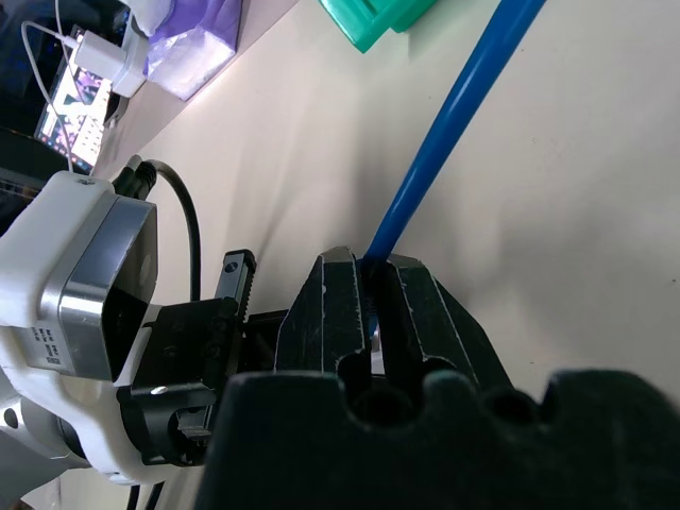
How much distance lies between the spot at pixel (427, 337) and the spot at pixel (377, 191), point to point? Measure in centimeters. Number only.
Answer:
12.5
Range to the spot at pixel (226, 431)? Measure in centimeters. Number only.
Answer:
5.2
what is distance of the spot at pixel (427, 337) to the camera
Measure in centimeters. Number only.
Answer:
7.3
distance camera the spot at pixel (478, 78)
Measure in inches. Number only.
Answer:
3.0
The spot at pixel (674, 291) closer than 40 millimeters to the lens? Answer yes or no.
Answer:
No.
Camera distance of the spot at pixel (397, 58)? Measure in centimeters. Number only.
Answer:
20.3
